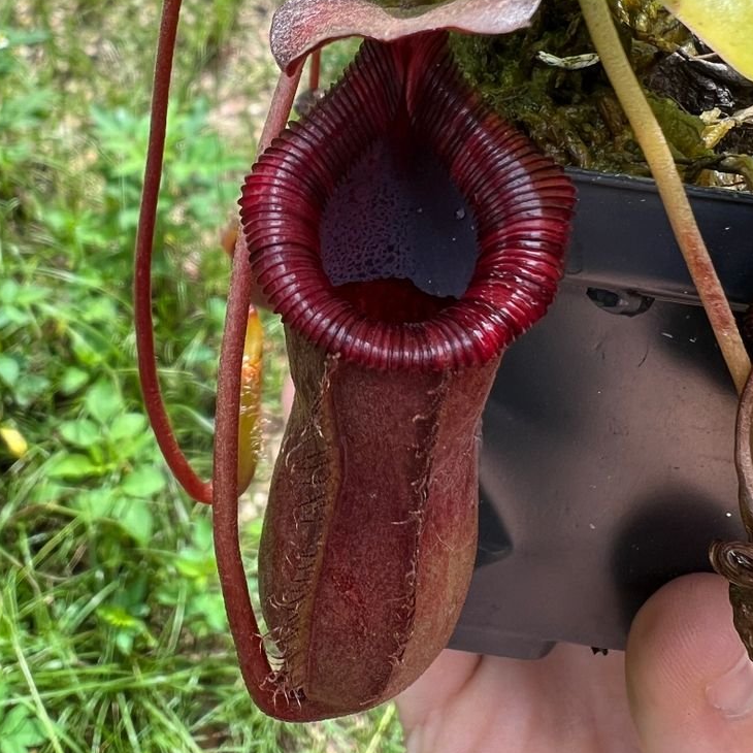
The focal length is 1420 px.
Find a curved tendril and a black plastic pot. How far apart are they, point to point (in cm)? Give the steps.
Curved tendril: at (234, 327), depth ≈ 16.8 cm
Black plastic pot: at (613, 427), depth ≈ 18.7 cm
Offset across the image ≈ 5.0 cm
Depth offset = 18.7 - 16.8 = 1.9 cm
Distance = √(offset across the image² + depth offset²) = √(5.0² + 1.9²) = 5.3 cm
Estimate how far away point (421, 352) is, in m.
0.15
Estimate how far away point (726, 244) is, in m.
0.16
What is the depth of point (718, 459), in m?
0.19
